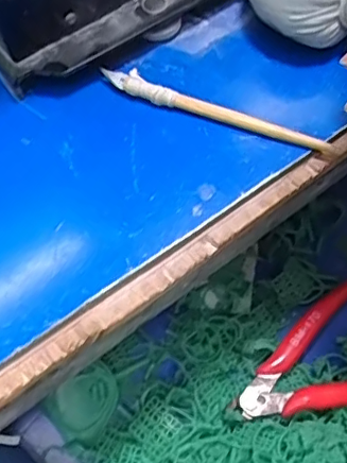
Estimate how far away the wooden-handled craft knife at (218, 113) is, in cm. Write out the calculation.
Edges: (101, 68), (330, 156)
Physical size across the view ≈ 11.5 cm
Size in pixels = √((330 − 101)² + (156 − 68)²) = 245 px
Focal length ≈ 590 px
Depth = focal length × physical size / size in pixels = 590 × 11.5 / 245 = 27.7 cm
